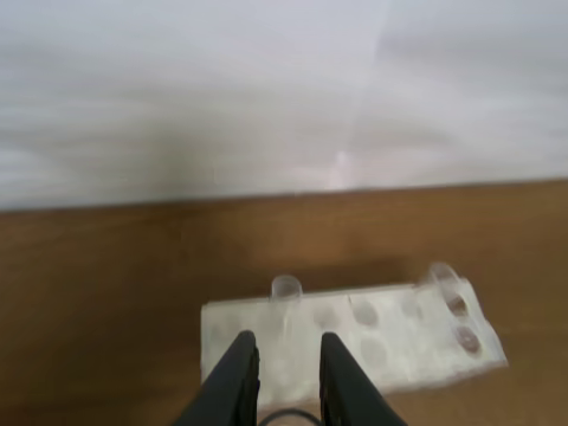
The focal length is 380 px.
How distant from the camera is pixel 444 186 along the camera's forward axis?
419 millimetres

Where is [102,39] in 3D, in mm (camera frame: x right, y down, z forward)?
(-112, -107, 237)

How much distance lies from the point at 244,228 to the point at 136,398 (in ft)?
0.548

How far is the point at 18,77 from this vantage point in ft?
0.821

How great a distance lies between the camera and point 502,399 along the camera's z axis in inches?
11.96

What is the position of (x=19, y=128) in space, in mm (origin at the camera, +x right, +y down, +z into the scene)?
(-198, -63, 286)

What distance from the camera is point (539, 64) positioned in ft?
0.967

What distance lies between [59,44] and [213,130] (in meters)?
0.119

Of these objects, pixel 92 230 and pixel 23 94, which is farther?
pixel 92 230

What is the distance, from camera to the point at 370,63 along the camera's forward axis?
0.280 m

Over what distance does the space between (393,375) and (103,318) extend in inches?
9.18

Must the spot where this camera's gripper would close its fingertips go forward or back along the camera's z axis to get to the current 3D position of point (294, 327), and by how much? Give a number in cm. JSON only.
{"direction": "forward", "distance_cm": 13.7}

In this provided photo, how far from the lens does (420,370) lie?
0.231 metres

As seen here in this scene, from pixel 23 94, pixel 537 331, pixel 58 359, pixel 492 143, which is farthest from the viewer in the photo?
pixel 492 143

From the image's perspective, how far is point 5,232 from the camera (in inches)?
13.89

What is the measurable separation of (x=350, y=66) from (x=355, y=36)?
2.4 centimetres

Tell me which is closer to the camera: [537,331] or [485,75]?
[485,75]

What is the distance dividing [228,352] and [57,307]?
29.9 cm

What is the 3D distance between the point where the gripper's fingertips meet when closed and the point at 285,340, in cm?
14.0

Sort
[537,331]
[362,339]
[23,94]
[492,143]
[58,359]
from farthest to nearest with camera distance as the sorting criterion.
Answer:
1. [492,143]
2. [537,331]
3. [58,359]
4. [23,94]
5. [362,339]

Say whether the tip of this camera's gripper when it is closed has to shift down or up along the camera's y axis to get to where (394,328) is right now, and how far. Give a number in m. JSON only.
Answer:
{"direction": "down", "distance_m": 0.036}

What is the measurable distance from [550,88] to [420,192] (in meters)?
0.147

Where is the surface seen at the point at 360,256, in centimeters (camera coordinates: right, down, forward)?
(7.3, 4.1, 36.5)

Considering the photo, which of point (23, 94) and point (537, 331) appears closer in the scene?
point (23, 94)

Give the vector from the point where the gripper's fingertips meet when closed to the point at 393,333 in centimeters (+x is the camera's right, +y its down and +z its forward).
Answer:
(6.7, 3.9, 14.2)

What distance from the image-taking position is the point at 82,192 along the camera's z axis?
360 mm

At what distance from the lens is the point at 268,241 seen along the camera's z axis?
36.6 centimetres
